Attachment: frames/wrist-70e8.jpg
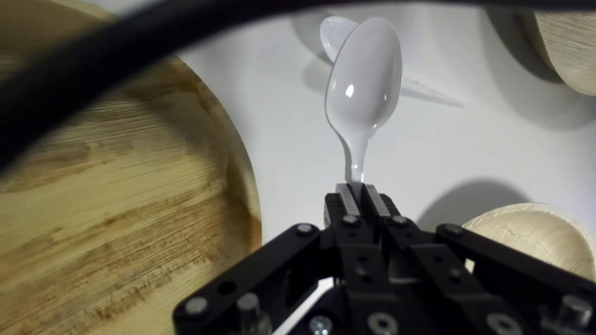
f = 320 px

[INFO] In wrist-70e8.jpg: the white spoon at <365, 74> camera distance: 164 mm.
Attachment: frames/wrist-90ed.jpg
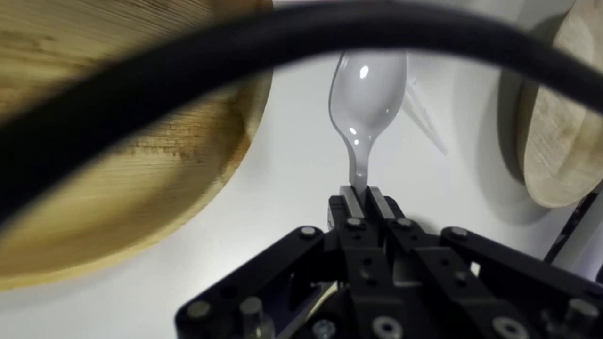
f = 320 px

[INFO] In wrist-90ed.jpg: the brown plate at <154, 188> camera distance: 196 mm.
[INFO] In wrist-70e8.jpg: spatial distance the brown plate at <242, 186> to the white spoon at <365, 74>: 94 mm.
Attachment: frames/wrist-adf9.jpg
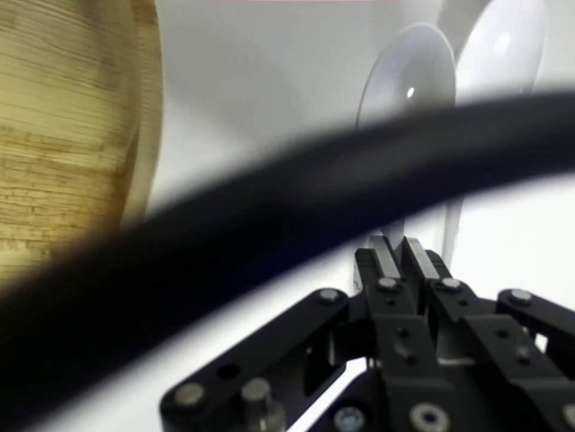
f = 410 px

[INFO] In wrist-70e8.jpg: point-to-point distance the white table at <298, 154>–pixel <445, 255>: 147 mm.
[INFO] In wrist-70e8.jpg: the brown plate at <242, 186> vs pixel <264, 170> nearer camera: The brown plate at <242, 186>.
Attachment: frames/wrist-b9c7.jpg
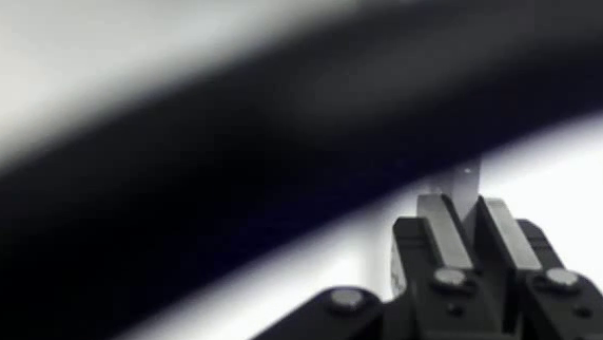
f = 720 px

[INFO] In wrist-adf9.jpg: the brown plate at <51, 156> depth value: 161 mm.
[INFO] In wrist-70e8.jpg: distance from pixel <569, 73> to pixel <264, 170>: 338 mm.
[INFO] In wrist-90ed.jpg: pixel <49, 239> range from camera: 175 mm.
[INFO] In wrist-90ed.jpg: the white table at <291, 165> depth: 245 mm.
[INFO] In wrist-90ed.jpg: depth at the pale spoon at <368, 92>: 164 mm.
